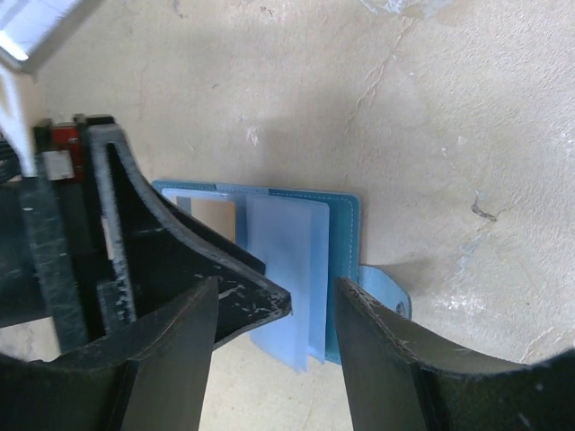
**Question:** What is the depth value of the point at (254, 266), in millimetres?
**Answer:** 219

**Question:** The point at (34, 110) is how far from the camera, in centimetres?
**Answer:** 12.2

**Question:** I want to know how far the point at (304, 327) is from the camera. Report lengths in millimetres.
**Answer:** 236

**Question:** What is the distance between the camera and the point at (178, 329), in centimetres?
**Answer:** 9.0

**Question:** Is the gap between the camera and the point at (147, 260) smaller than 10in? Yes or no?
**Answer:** Yes

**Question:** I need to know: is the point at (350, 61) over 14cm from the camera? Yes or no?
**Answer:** Yes

